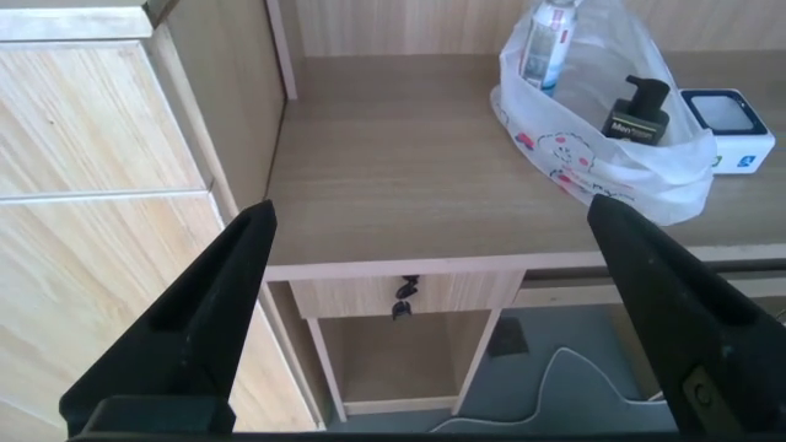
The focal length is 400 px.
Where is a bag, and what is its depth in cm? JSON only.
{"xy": [653, 177], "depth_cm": 41.7}
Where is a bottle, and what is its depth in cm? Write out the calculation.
Location: (544, 54)
Opposite edges: (527, 38), (567, 49)
Size in the image = √((567 − 527)² + (49 − 38)²) = 41 px
Physical size ≈ 5.2 cm
Distance = focal length × physical size ÷ size in the image = 400 × 5.2 ÷ 41 = 50.7 cm
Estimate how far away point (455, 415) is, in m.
0.979
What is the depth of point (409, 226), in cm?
46.5
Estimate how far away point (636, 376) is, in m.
1.019
